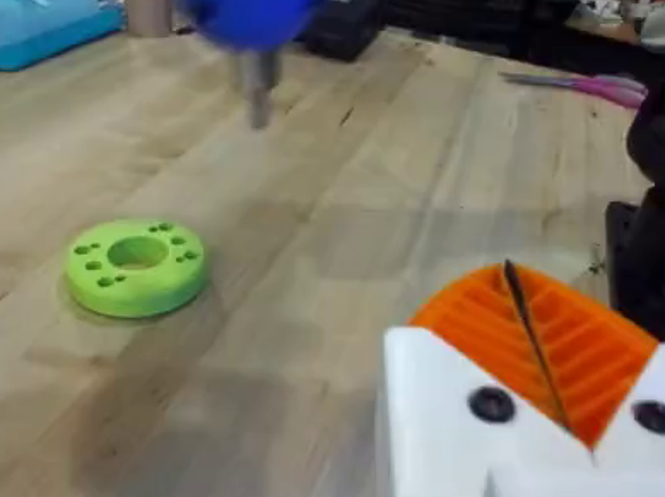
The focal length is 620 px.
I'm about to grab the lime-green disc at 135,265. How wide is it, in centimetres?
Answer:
8.9
